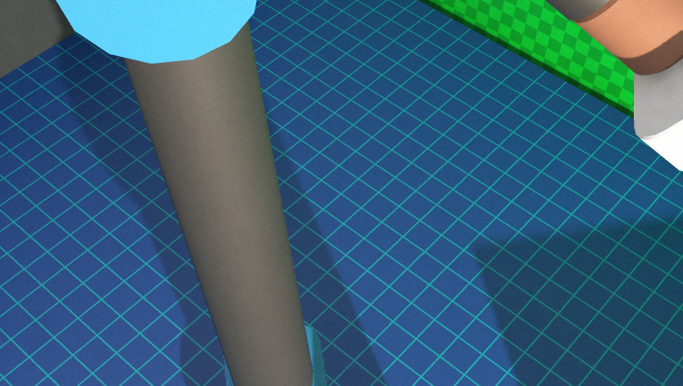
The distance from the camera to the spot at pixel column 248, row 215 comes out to 15 inches.
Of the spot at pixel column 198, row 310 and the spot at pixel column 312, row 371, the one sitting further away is the spot at pixel column 198, row 310.
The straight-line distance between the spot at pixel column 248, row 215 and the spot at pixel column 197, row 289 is 14 inches.
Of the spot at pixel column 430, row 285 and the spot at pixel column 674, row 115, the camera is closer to the spot at pixel column 674, row 115.
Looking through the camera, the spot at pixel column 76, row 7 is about 10 inches away.
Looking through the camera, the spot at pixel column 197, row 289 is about 28 inches away.
